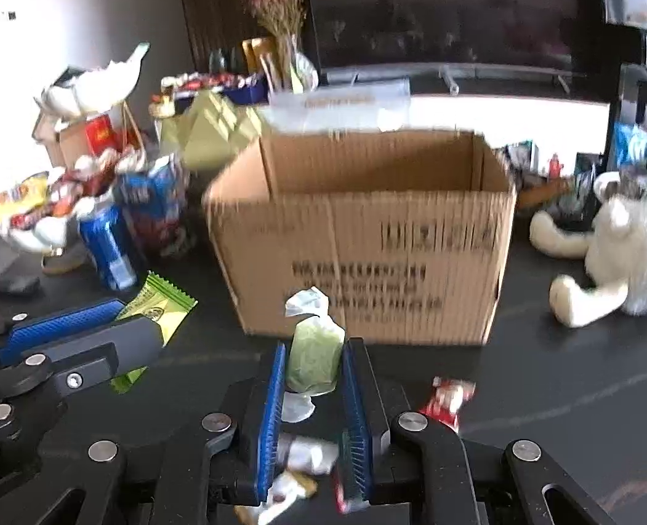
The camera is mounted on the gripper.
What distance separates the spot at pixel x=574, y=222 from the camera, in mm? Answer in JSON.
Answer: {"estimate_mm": 439}
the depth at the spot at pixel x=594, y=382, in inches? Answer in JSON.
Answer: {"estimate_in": 10.2}
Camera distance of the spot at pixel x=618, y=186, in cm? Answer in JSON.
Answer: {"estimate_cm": 44.3}
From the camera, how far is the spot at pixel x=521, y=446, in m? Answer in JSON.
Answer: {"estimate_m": 0.069}
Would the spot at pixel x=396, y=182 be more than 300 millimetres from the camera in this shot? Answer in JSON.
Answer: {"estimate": true}
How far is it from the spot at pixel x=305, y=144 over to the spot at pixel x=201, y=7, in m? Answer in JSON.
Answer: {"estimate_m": 1.684}
